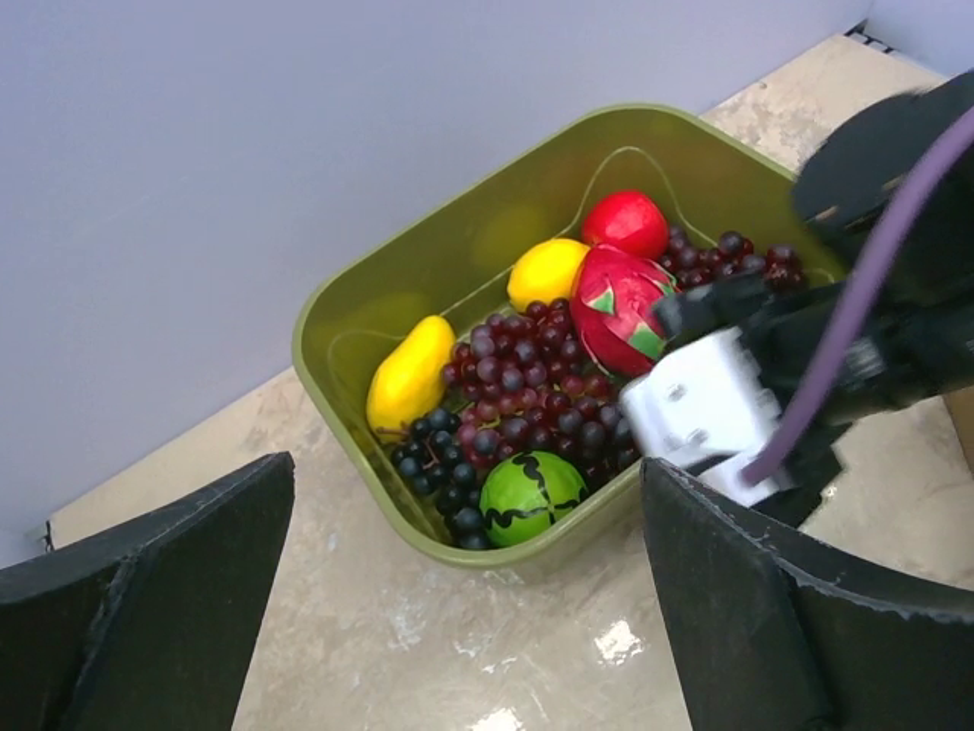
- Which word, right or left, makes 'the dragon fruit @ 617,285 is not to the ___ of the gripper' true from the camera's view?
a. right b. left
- b
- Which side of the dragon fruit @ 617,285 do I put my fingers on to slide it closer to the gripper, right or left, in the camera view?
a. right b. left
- a
